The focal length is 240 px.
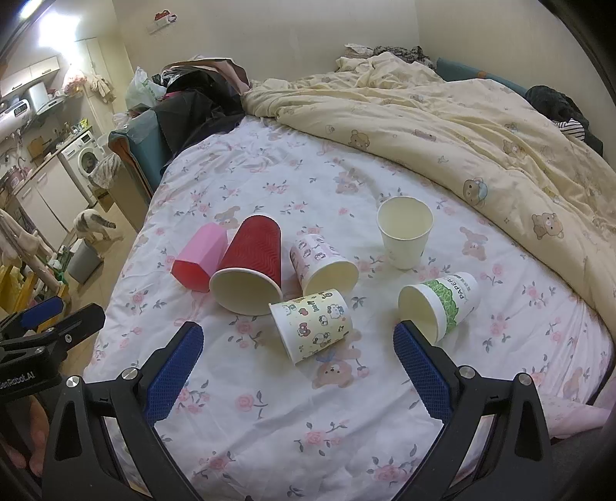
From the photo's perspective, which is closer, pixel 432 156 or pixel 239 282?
pixel 239 282

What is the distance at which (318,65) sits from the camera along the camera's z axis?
119.0cm

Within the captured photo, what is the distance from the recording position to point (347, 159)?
0.495 metres

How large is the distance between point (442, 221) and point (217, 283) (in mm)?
345

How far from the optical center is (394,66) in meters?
0.816

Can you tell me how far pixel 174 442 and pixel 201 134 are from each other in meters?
0.942

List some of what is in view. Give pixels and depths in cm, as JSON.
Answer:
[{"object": "duvet", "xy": [443, 127], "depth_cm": 43.5}, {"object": "bed", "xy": [270, 405], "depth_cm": 21.4}]

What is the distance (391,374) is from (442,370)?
0.175 metres

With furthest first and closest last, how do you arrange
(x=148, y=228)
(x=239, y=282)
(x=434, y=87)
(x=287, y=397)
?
1. (x=434, y=87)
2. (x=148, y=228)
3. (x=239, y=282)
4. (x=287, y=397)

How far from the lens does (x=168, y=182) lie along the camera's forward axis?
539mm

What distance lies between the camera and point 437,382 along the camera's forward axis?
6.4 centimetres

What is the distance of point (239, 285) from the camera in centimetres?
27.1

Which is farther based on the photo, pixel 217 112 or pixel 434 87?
pixel 217 112

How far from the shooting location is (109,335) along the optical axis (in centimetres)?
26.6

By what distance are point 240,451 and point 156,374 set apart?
7.30 inches

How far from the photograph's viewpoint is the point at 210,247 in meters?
0.323

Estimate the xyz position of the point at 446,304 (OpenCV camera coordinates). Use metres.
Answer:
(0.143, 0.047, 0.194)

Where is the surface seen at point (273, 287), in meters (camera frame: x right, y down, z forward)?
(-0.027, 0.034, 0.260)
